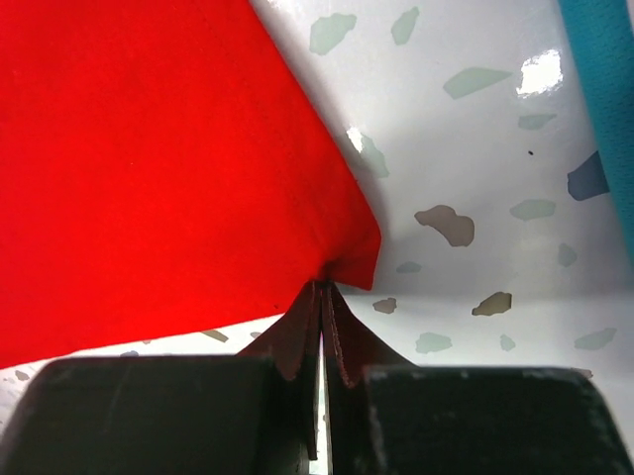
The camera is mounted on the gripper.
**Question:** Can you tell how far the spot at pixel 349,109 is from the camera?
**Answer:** Around 11.0 centimeters.

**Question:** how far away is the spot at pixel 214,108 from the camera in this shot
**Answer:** About 12.2 centimeters.

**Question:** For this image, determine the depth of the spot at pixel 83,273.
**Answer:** Estimated at 19.3 centimeters.

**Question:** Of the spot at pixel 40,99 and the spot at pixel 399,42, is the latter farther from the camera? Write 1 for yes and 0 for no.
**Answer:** 0

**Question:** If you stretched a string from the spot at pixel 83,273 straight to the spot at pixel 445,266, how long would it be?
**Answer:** I'd say 17.3 centimeters.

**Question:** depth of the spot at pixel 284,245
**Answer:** Its depth is about 14.5 centimeters.

